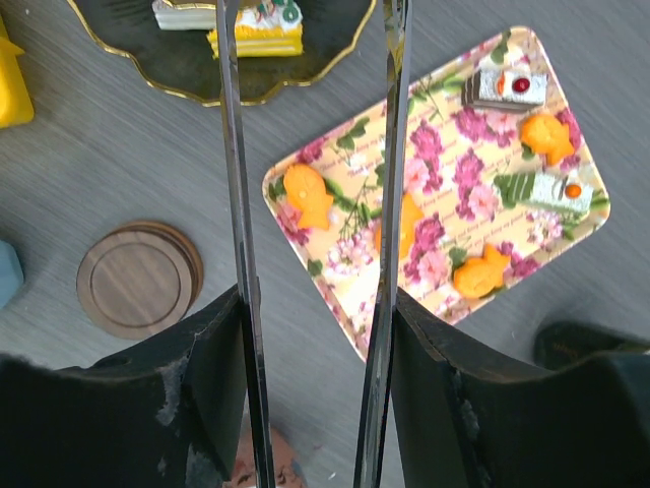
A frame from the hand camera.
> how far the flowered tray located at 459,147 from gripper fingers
281 millimetres
